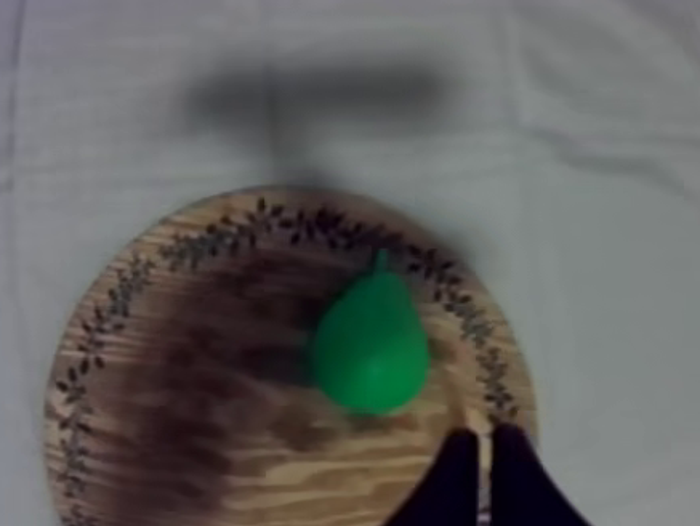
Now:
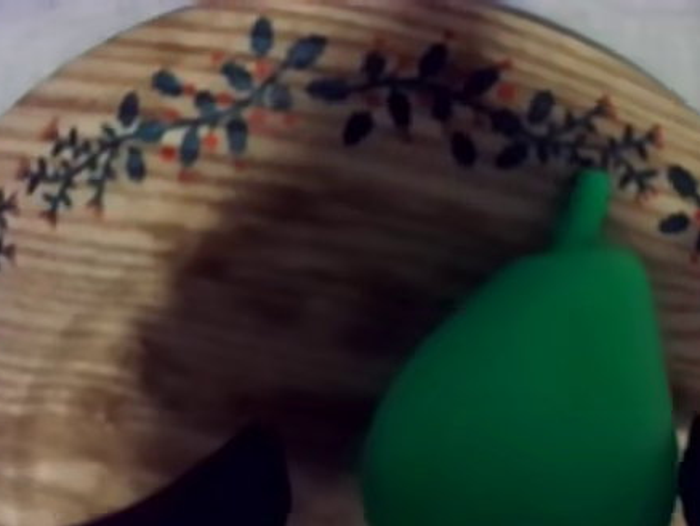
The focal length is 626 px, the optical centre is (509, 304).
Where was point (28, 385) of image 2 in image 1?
[144, 348]
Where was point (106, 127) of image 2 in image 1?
[201, 235]
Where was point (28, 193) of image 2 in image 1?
[162, 259]
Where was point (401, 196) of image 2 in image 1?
[311, 262]
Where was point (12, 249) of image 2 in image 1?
[150, 283]
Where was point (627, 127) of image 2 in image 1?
[390, 232]
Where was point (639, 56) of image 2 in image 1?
[394, 206]
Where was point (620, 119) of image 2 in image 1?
[388, 229]
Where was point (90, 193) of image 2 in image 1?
[191, 260]
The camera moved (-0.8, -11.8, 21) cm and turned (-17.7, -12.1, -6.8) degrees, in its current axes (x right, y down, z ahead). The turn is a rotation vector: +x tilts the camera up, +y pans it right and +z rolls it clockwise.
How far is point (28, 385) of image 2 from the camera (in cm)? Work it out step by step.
Same point in image 1: (144, 348)
Lens distortion: too large to triangulate
Depth: about 12.6 cm
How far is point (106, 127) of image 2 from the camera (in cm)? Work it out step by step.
Same point in image 1: (201, 235)
Lens distortion: too large to triangulate
Depth: about 10.9 cm
